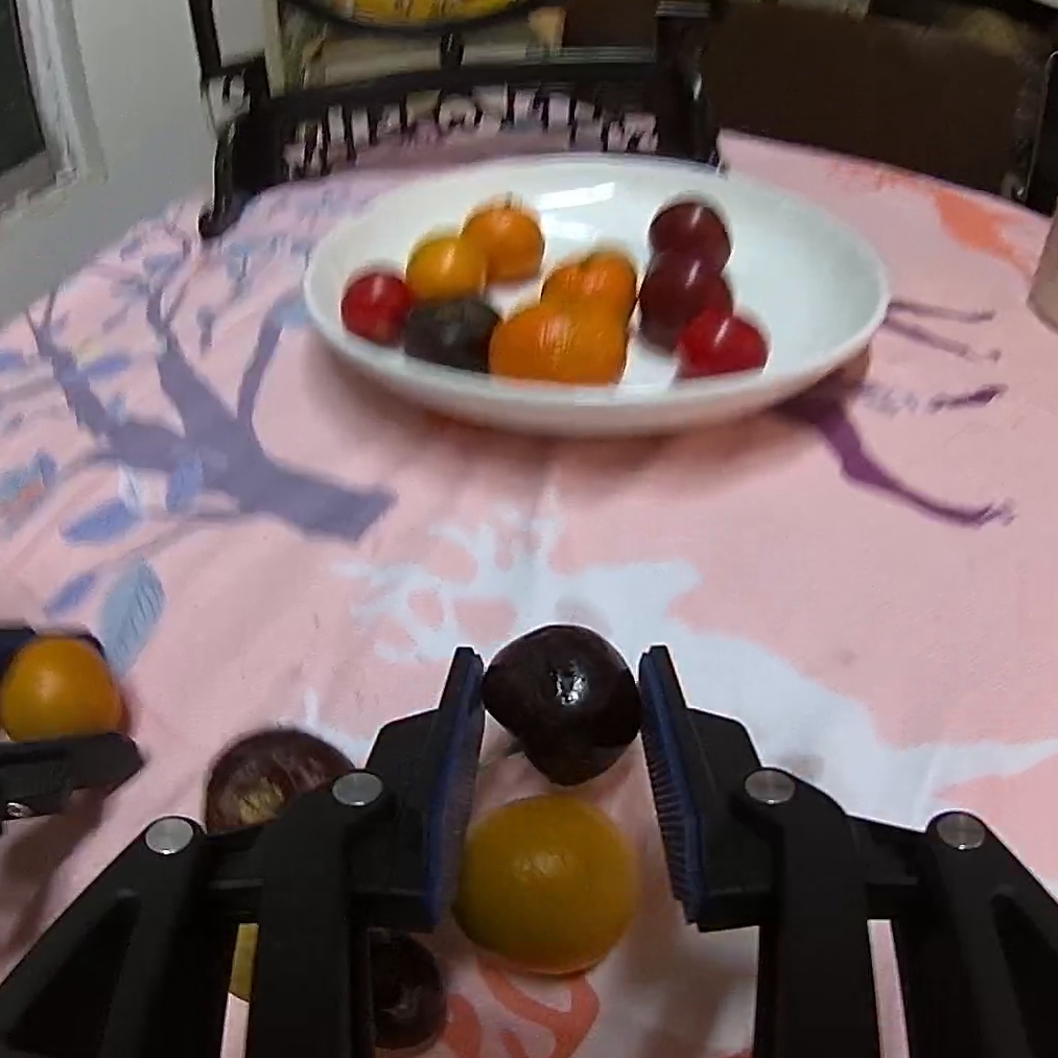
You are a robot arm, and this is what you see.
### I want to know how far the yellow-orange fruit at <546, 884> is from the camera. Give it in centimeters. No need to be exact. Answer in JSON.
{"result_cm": 10}

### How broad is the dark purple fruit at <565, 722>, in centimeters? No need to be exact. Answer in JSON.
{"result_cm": 3}

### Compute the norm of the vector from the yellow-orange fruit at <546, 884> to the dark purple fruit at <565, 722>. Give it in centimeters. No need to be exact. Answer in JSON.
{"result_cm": 3}

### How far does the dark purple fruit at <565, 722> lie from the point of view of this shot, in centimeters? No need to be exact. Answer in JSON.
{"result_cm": 12}

